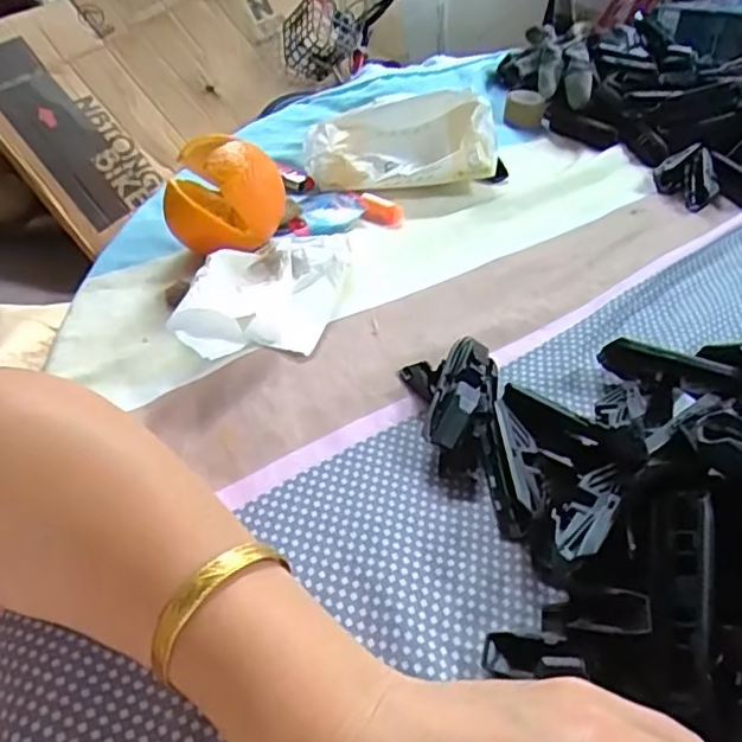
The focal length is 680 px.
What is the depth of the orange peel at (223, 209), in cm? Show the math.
Opposite edges: (163, 195), (286, 195)
True size ≈ 8.0 cm
Size in pixels = 286 - 163 = 123 px
Depth = focal length · true size / size in pixels = 680 · 8.0 / 123 = 44.2 cm
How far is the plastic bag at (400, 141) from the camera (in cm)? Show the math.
Opposite edges: (303, 156), (495, 131)
True size ≈ 15.6 cm
Size in pixels = √((495 - 303)² + (156 - 131)²) = 194 px
Depth = focal length · true size / size in pixels = 680 · 15.6 / 194 = 54.7 cm
